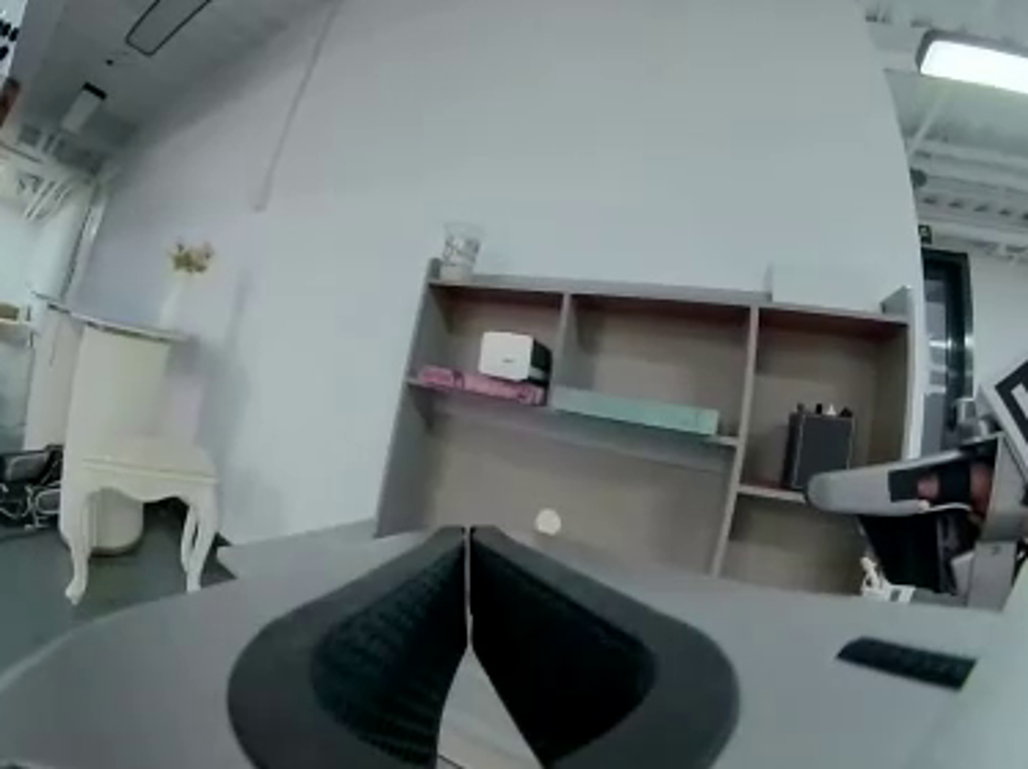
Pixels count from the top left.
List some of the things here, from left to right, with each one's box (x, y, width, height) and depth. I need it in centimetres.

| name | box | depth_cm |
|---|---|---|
| white side table | [60, 310, 130, 245] | 106.8 |
| white side table | [60, 437, 160, 167] | 85.0 |
| yellow flower | [170, 242, 44, 33] | 128.6 |
| wooden shelf unit | [377, 266, 538, 327] | 63.2 |
| pink box | [415, 365, 129, 41] | 68.2 |
| white box | [478, 332, 74, 50] | 66.9 |
| light green box | [550, 384, 170, 53] | 54.1 |
| white box | [767, 264, 118, 46] | 63.7 |
| black speaker | [781, 406, 71, 86] | 49.1 |

